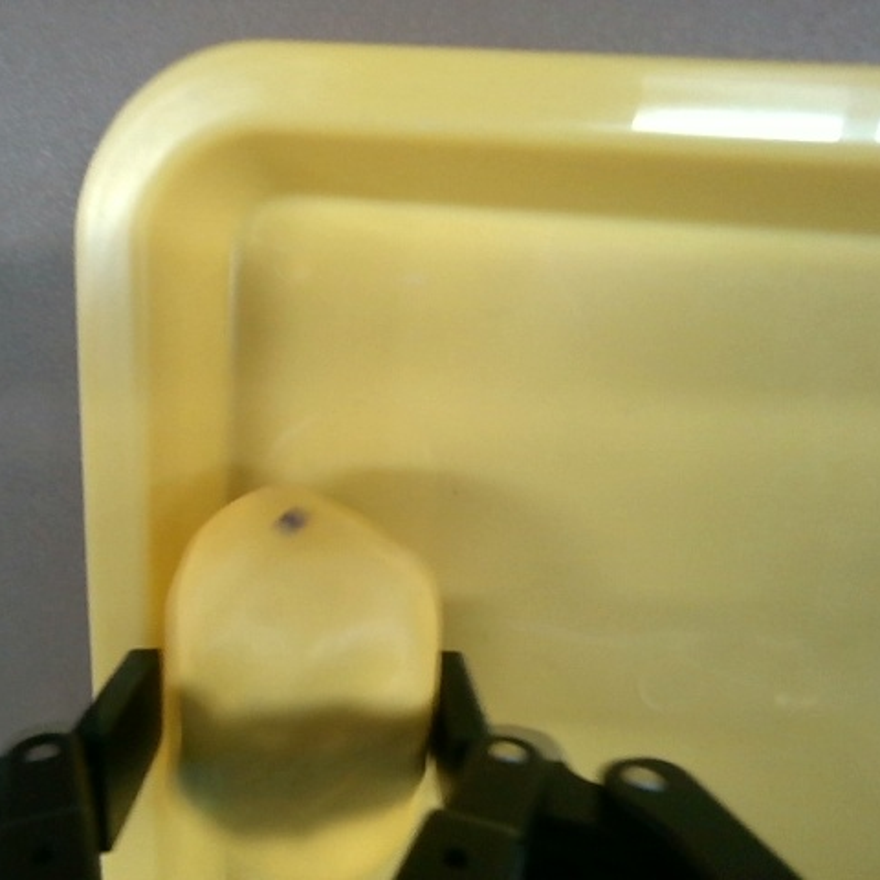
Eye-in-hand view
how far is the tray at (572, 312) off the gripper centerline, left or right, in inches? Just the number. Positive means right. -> 2.4
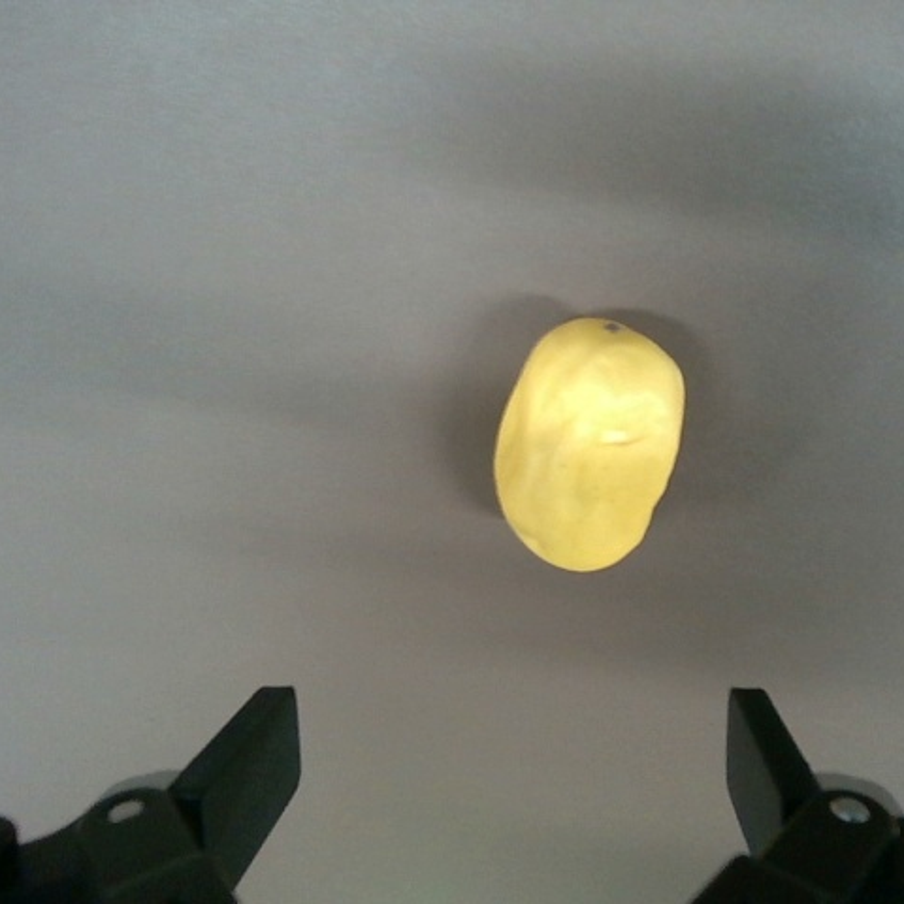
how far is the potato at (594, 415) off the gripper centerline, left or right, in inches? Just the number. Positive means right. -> 0.8
